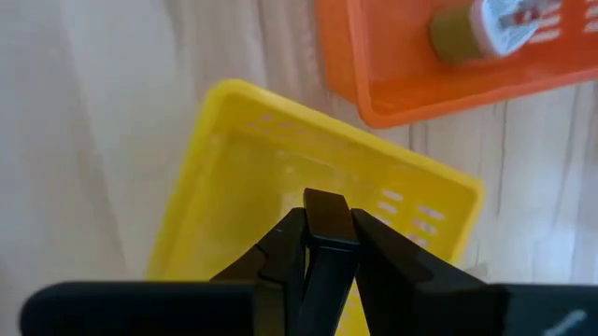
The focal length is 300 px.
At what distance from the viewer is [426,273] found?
0.204ft

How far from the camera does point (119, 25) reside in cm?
12.1

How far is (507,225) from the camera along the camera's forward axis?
0.697 ft

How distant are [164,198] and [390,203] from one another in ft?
0.360

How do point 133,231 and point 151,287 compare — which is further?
point 133,231

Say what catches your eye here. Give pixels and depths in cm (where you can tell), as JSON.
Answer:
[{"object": "yellow mesh basket", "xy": [243, 159]}, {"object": "flat black rectangle", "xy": [327, 217], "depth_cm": 9.4}]

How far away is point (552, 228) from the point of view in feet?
0.747

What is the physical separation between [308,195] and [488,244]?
0.556ft

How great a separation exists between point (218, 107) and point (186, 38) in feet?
0.218

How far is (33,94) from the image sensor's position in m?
0.118

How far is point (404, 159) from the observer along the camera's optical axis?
0.105 meters

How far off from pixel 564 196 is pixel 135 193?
28.6 centimetres

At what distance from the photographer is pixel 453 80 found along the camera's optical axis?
0.148 metres

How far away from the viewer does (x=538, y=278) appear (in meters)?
0.235

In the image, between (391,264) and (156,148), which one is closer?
(391,264)

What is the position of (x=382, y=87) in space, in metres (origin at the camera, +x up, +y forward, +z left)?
(0.042, 0.154, -0.042)

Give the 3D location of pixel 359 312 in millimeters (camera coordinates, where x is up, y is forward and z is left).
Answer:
(-77, 162, -32)

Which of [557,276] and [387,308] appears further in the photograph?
[557,276]
